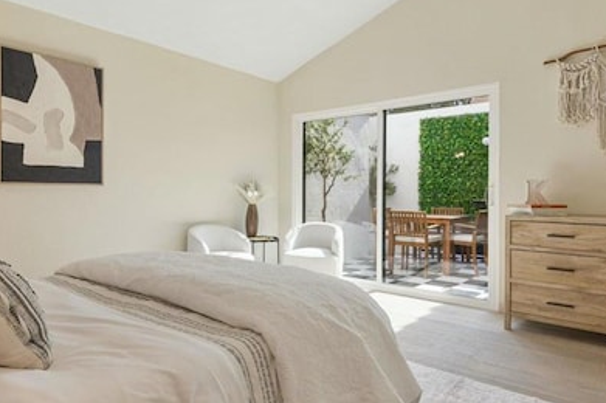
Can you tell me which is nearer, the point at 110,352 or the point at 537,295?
the point at 110,352

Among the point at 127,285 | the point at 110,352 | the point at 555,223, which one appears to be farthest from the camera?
the point at 555,223

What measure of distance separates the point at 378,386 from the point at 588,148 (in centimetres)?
297

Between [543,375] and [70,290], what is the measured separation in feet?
8.40

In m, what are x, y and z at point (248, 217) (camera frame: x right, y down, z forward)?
(-0.60, 0.18, 4.97)

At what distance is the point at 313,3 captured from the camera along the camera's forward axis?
431cm

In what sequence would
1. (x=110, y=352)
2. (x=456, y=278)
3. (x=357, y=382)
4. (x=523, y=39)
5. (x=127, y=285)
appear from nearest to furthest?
1. (x=110, y=352)
2. (x=357, y=382)
3. (x=127, y=285)
4. (x=523, y=39)
5. (x=456, y=278)

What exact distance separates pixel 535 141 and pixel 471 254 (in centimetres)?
131

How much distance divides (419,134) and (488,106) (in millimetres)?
826

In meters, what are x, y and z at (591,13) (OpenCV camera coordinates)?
(2.25, -1.47, 3.51)

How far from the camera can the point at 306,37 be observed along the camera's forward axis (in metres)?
4.82

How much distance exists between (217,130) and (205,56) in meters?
0.77

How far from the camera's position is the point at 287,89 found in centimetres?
548

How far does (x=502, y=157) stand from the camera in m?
3.93

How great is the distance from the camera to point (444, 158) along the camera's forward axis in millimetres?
4586

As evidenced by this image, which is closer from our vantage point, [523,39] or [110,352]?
[110,352]

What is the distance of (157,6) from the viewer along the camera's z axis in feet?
12.4

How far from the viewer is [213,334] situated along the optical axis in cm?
138

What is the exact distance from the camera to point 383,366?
1.70m

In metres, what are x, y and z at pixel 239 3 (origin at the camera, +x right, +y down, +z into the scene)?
(-0.58, -1.81, 4.06)

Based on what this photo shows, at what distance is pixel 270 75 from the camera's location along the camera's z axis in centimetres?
532

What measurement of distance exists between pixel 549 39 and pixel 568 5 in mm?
281

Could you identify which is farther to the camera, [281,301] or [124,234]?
[124,234]
